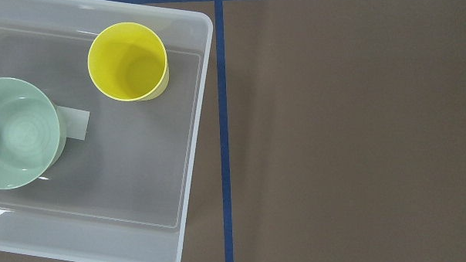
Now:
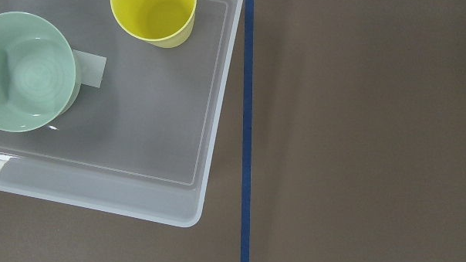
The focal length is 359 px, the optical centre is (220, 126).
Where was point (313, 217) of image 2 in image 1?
[293, 252]
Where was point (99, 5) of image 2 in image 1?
[81, 63]
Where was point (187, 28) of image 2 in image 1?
[161, 84]
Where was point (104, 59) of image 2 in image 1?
[87, 113]
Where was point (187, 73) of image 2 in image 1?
[165, 122]
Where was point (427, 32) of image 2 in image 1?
[388, 71]
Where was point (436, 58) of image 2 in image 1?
[398, 94]
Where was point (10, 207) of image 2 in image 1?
[3, 259]
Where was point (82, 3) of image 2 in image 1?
[65, 62]
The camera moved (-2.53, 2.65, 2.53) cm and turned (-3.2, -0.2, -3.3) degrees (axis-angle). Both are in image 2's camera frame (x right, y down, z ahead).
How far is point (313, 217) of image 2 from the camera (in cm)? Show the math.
Match in image 1: (293, 252)
Lens distortion: small
Corrected for the turn = (293, 252) rotated by (3.2, 0.2, 3.3) degrees = (286, 234)
Disparity in x = 286 - 313 = -27 px
Pixels from centre = 286 - 220 = 66 px
Depth = (focal length * move right - pixels from centre * move ahead) / disparity = (359 * (-2.53) - 66 * 2.53) / (-27) = (-908.27 - 166.98) / (-27) = -1075.25 / (-27) = 39.8 cm
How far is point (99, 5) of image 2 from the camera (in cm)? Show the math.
Match in image 1: (81, 63)
Lens distortion: small
Corrected for the turn = (81, 63) rotated by (3.2, 0.2, 3.3) degrees = (85, 34)
Disparity in y = 34 - 5 = 29 px
Pixels from centre = 34 - 126 = -92 px
Depth = (focal length * move down - pixels from centre * move ahead) / disparity = (359 * 2.65 - (-92) * 2.53) / 29 = (951.35 - (-232.76)) / 29 = 1184.11 / 29 = 40.8 cm
